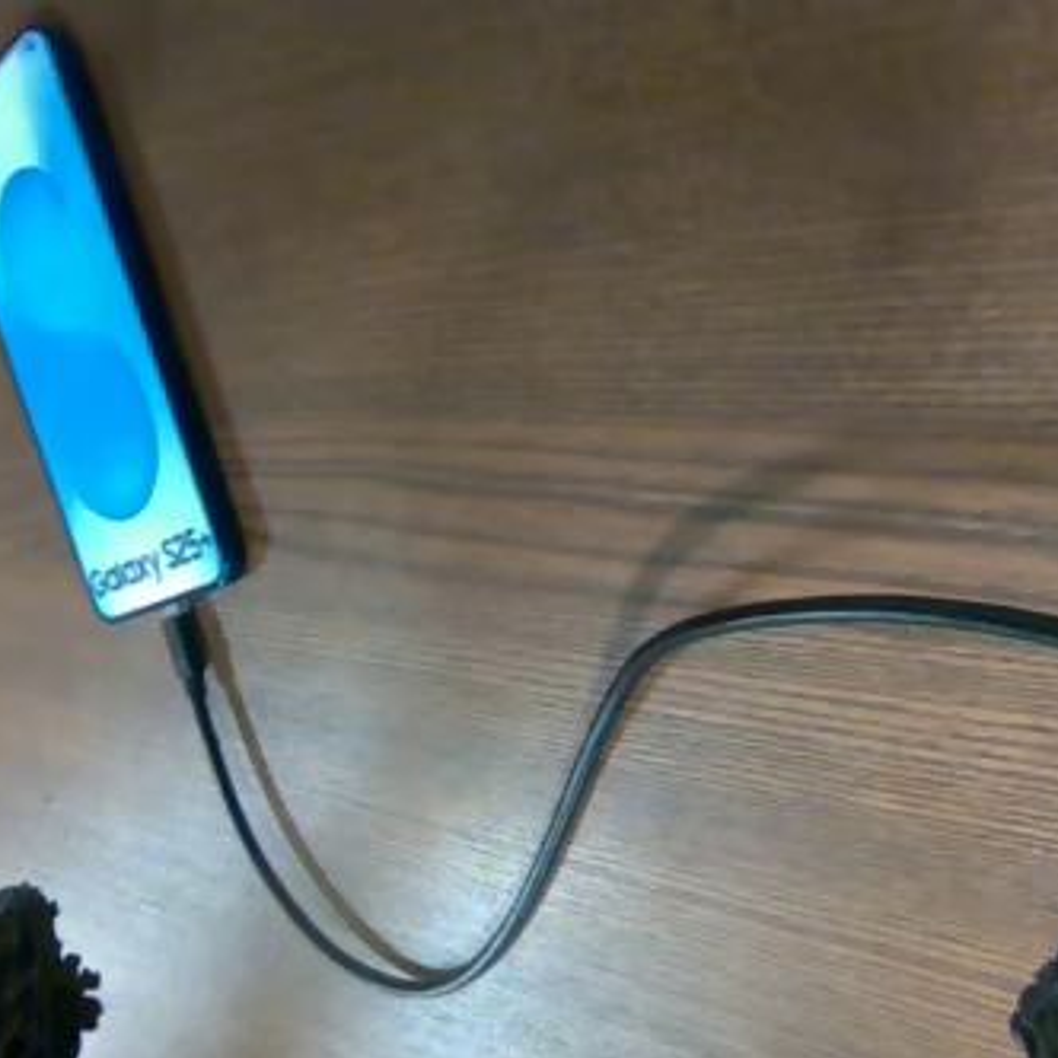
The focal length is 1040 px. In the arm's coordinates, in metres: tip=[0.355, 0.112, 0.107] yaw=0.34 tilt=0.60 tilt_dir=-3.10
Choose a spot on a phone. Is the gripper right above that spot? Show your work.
Phone: at (23, 154)
Spot straight below the gripper: (913, 626)
Offset right in the picture ≈ -0.253 m
Offset up in the picture ≈ 0.097 m
Picture right, in the arm's axes = (cos(yaw), sin(yaw)) = (cos(0.34), sin(0.34)) = (0.943, 0.333)
Picture up, in the arm's axes = (-sin(yaw), cos(yaw)) = (-0.333, 0.943)
Move = offset right × picture right + offset up × picture up = -0.253 × (0.943, 0.333) + 0.097 × (-0.333, 0.943) = (-0.271, 0.007) m
New position = tip + move = (0.355, 0.112) + (-0.271, 0.007) = (0.084, 0.119) m
Length of the move = √((-0.271)² + 0.007²) = 0.271 m
Lined up (within 0.02 m)? 0.271 ≥ 0.02, so no
